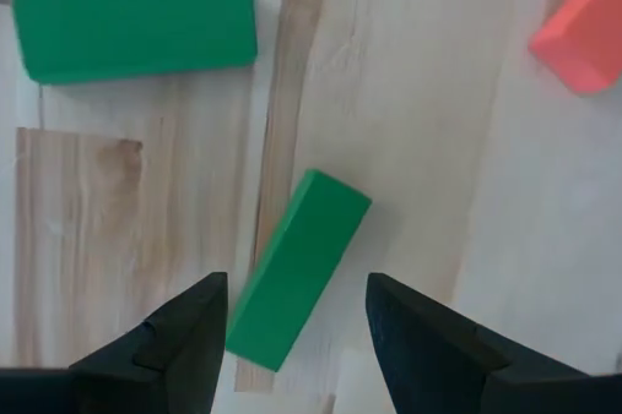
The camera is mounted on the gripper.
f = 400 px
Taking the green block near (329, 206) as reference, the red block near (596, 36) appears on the right side in the photo.
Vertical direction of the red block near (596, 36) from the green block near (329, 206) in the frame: up
